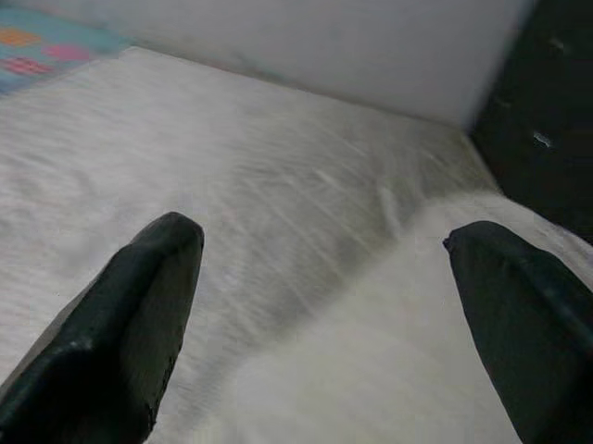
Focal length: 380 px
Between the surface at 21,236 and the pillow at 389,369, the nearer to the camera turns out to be the pillow at 389,369.
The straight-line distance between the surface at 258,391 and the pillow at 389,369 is 0.125 m.
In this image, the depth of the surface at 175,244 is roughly 0.081 m.
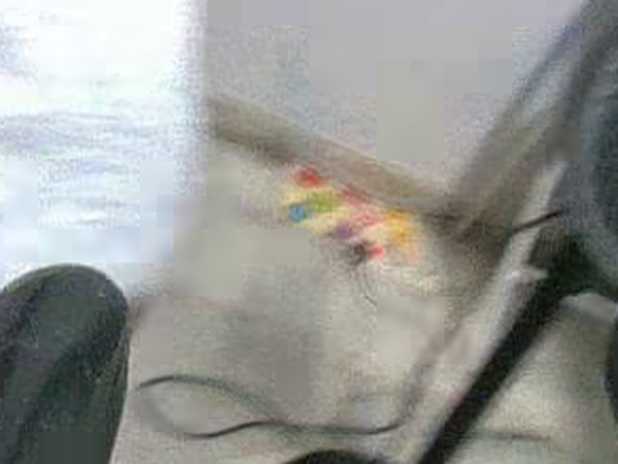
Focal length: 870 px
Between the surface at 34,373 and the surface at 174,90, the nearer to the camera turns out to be the surface at 34,373.
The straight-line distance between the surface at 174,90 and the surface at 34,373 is 0.230 m.
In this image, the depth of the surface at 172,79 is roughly 0.294 m.
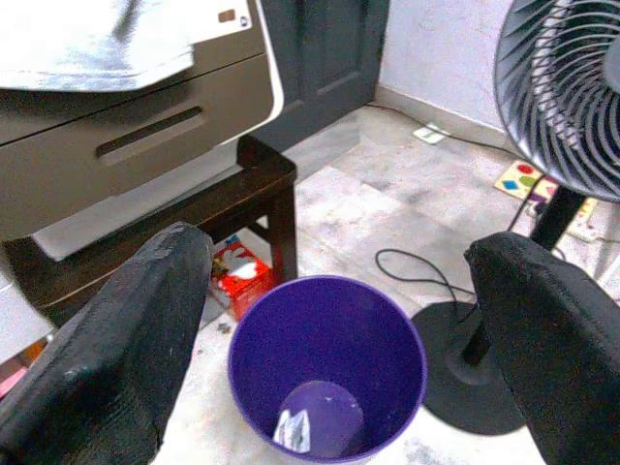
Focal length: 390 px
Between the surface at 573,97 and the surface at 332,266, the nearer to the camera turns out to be the surface at 573,97.
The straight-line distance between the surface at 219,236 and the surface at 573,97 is 0.481 m.
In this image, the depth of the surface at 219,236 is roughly 0.616 m.
